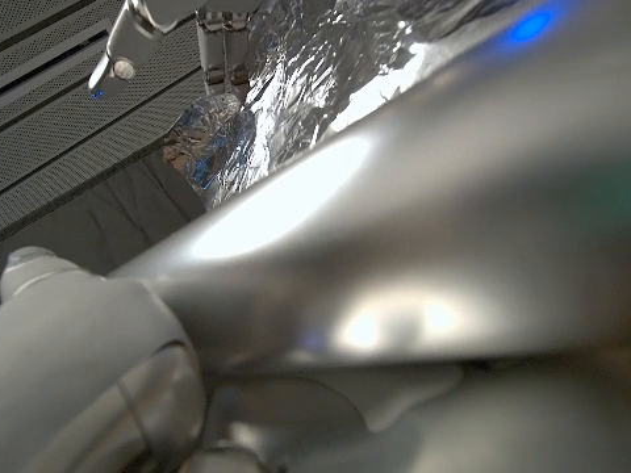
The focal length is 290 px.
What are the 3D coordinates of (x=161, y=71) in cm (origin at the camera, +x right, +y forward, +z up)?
(-70.7, 125.4, 69.3)

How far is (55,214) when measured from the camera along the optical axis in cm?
60.4

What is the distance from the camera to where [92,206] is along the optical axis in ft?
2.048

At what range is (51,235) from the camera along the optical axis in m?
0.580

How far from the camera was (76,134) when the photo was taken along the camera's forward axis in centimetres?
116.9

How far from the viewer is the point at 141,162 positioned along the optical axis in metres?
0.696

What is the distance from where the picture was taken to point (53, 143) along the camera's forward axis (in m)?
1.130

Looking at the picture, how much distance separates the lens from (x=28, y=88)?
99.1cm

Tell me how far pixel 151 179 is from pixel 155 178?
1.0cm

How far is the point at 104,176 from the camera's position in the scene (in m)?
0.668

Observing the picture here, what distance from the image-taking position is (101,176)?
66.7 centimetres

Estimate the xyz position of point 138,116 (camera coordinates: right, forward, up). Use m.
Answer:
(-0.825, 1.259, 0.517)

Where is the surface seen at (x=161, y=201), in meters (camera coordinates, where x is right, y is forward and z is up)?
(-0.365, 0.641, 0.076)
